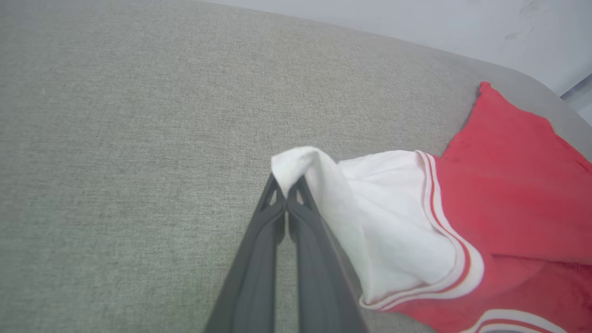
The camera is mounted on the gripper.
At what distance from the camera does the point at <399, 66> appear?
The scene depth at the point at <399, 66> is 32.1 cm.
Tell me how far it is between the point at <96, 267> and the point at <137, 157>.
The actual distance between the point at <96, 267> and the point at <137, 157> is close to 7.2 cm.
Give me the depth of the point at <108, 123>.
The range from the camera to the point at <108, 123> is 16.8 cm.
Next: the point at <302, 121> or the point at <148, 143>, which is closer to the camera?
Of the point at <302, 121> and the point at <148, 143>, the one in front from the camera's view is the point at <148, 143>.
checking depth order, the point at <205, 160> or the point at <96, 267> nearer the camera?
Of the point at <205, 160> and the point at <96, 267>, nearest the camera position is the point at <96, 267>.
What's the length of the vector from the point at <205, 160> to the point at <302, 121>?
The point at <302, 121> lies at a distance from the point at <205, 160> of about 9.2 cm.
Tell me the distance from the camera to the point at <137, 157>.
The image puts the point at <137, 157> at a depth of 15.8 cm.
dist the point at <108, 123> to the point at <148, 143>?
As the crow flies, the point at <108, 123> to the point at <148, 143> is 3.7 cm.
